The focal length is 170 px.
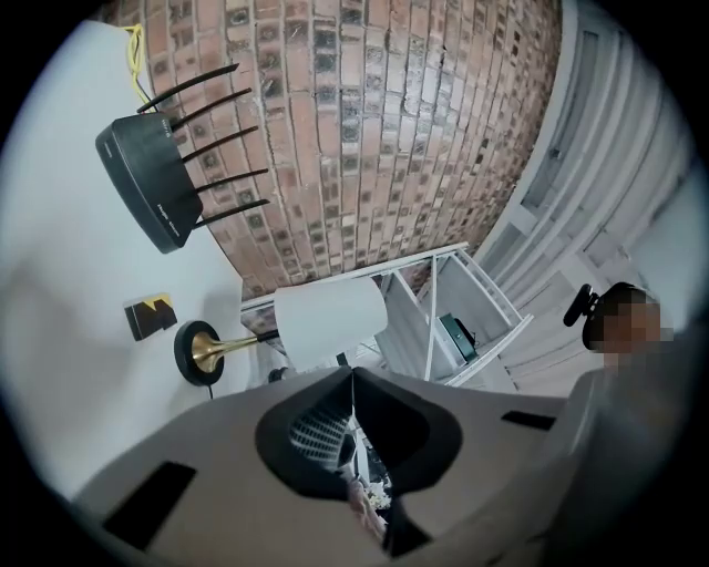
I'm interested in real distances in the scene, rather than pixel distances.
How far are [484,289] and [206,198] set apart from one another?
1.391 metres

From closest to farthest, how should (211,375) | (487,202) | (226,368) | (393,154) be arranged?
(211,375), (226,368), (393,154), (487,202)

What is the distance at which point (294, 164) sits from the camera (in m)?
0.431

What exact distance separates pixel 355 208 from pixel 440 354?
0.744 m

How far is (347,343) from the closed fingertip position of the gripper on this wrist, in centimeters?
19.9

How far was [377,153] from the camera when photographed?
1.591 feet

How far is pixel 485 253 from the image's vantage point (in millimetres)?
1492

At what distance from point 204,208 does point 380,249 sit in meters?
0.783

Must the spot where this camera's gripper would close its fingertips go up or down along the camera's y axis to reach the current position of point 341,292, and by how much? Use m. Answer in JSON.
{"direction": "up", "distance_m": 0.030}

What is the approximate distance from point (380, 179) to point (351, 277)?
47.6 cm

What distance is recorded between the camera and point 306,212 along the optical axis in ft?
1.871

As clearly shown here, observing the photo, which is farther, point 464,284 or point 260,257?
point 464,284

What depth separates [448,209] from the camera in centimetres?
81.8

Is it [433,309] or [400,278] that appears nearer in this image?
[433,309]

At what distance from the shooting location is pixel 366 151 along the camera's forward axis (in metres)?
0.469

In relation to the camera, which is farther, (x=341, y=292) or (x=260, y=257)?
(x=260, y=257)

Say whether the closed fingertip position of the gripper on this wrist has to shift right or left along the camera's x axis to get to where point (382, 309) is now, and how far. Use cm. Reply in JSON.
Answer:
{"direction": "right", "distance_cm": 5.2}

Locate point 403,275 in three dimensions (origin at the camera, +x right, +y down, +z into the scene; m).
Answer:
(0.383, -0.037, 1.189)

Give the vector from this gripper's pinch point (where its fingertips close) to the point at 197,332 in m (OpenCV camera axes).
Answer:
(-0.341, 0.061, 0.171)

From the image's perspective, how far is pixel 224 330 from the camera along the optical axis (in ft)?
1.409

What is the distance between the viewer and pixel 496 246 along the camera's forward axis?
5.343 ft

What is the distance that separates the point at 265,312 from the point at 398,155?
1036 millimetres

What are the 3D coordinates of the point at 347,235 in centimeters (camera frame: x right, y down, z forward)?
(-1.7, -19.8, 72.4)

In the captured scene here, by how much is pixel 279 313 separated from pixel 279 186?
1.382 ft

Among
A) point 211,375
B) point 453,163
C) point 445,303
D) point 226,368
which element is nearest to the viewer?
point 211,375

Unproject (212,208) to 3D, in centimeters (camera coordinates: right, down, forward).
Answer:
(-44.2, -22.8, 42.0)

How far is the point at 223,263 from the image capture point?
1.739 feet
